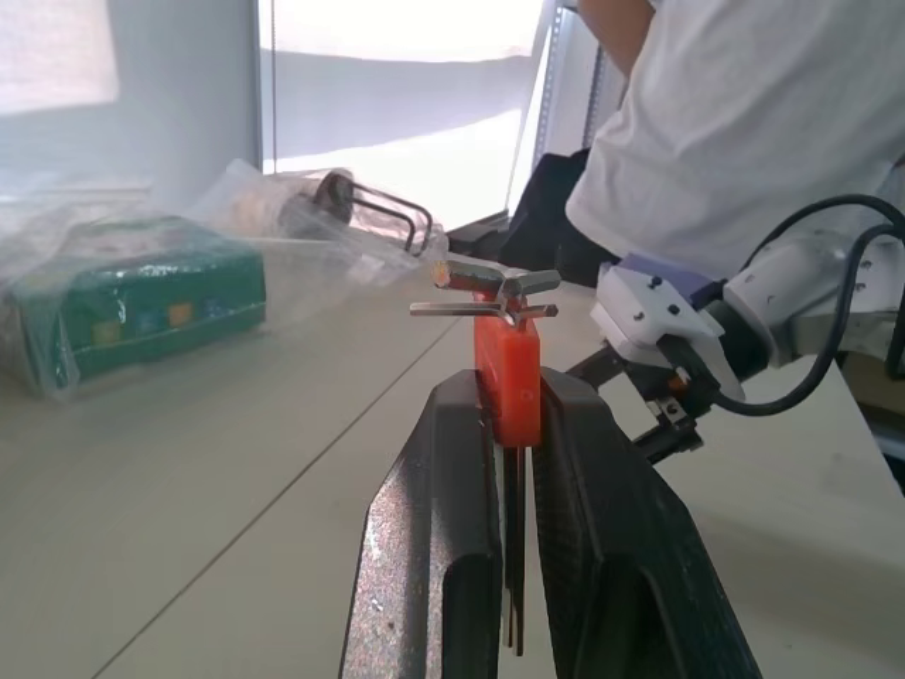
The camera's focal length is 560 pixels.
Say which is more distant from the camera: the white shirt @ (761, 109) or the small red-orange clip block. white shirt
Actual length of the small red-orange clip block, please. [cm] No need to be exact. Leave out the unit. 2
